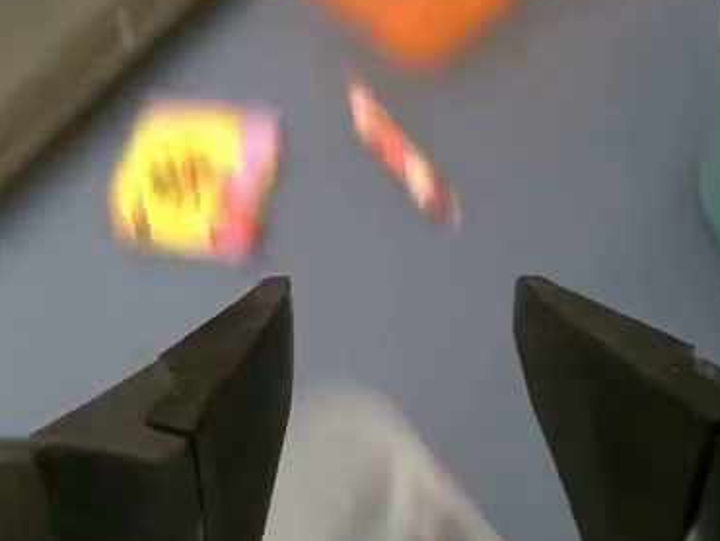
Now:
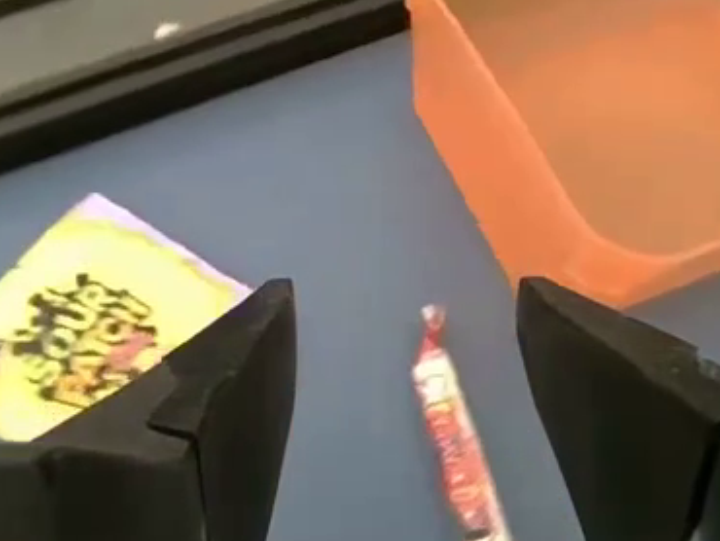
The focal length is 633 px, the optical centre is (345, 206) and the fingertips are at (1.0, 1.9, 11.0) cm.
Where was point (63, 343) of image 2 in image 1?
[177, 181]
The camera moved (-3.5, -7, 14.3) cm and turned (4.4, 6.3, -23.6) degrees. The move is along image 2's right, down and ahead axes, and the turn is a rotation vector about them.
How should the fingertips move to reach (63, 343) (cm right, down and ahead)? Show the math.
In image 1: (177, 181)
Lens distortion: small
With the camera's turn undone = (177, 181) rotated by (-4.4, -6.3, 23.6) degrees = (118, 147)
Shift in y = 147 - 343 = -196 px
Pixels from centre = 147 - 206 = -59 px
Depth = (focal length * move down - pixels from centre * move ahead) / shift = (633 * (-7) - (-59) * 14.3) / (-196) = (-4431 - (-843.7)) / (-196) = -3587.3 / (-196) = 18.3 cm
Right of the camera = (x - centre x) * depth / focal length = (63 - 345) * 18.3 / 633 = -8.2 cm
Down from the camera = (y - centre y) * depth / focal length = (343 - 206) * 18.3 / 633 = 4.0 cm
From the fingertips = (right, down, depth) - fingertips = (-8.2, 4.0, 18.3) - (1.0, 1.9, 11.0) = (-9.2, 2.1, 7.3) cm
Between the fingers? no
